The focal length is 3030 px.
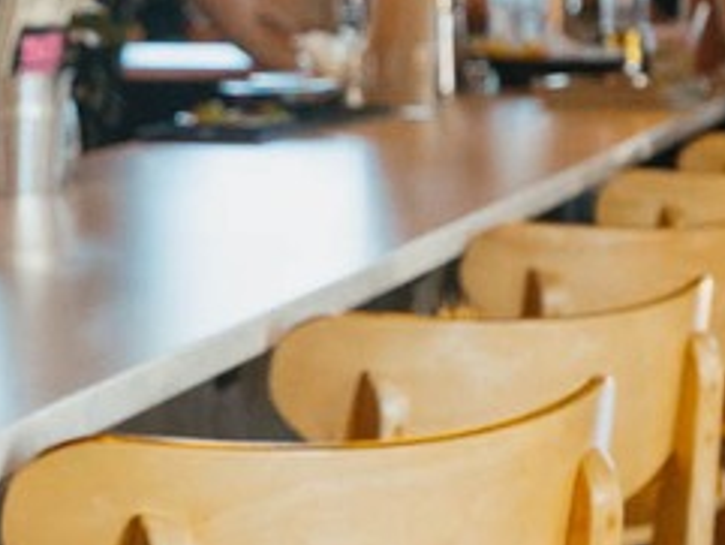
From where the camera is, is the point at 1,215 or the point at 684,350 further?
the point at 1,215

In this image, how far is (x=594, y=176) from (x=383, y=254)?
1.26m

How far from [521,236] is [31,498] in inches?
48.3

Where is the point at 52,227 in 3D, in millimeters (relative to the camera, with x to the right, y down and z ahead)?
(-317, -46, 3090)

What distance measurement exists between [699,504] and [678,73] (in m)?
3.08

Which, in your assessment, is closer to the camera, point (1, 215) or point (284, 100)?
point (1, 215)

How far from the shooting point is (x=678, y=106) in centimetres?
523

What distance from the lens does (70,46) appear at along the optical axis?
146 inches

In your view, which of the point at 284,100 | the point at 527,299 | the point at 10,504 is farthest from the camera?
the point at 284,100

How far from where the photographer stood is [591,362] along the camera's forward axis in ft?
7.85

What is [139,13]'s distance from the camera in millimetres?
5566

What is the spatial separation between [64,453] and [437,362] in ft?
1.94

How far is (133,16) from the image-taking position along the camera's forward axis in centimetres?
553

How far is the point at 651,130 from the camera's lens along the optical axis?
4.71 m

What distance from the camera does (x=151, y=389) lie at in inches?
84.5

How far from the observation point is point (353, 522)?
5.99 feet

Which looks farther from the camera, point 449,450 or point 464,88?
point 464,88

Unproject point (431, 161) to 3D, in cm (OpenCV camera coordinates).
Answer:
(9, -15, 403)

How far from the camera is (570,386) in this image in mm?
2368

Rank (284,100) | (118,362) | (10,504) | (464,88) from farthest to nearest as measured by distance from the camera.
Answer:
(464,88)
(284,100)
(118,362)
(10,504)

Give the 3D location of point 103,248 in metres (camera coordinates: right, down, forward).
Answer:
(-0.25, -0.02, 2.89)

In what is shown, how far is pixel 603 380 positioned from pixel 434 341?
205 mm

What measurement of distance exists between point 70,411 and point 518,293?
1015 mm
